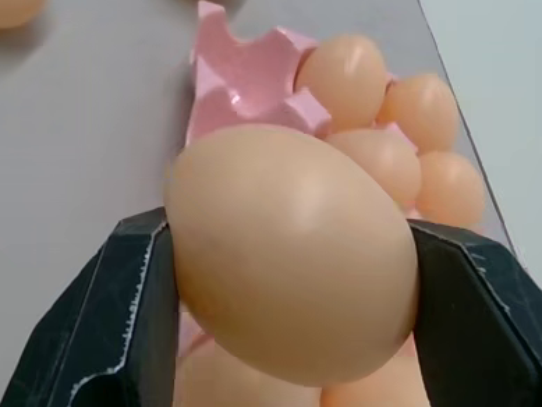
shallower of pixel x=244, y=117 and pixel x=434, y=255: Pixel x=434, y=255
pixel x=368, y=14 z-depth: 36.5 cm
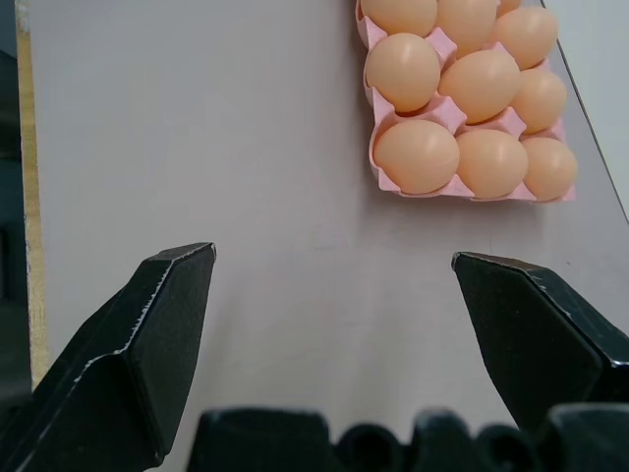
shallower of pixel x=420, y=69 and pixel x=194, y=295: Pixel x=194, y=295
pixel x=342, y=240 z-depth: 20.9 cm
